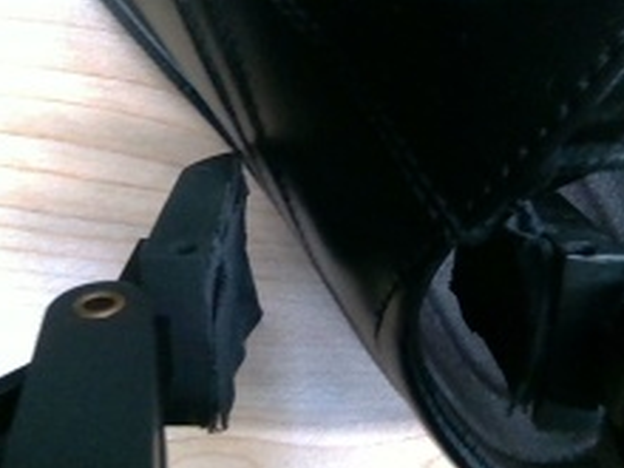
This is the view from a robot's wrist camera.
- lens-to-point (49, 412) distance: 5.7 cm
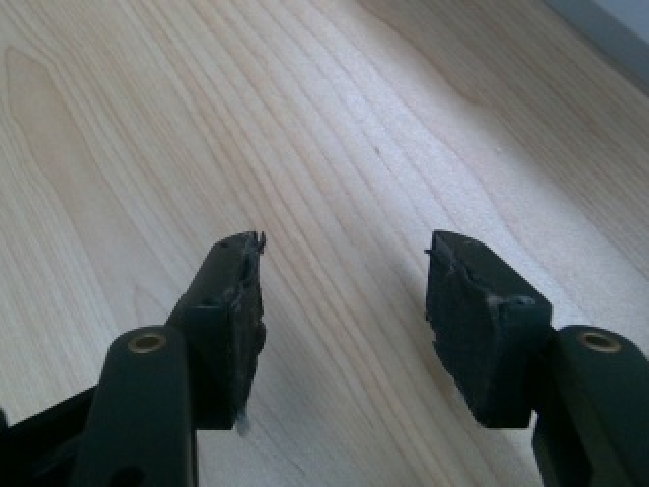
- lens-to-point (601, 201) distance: 13.0 cm
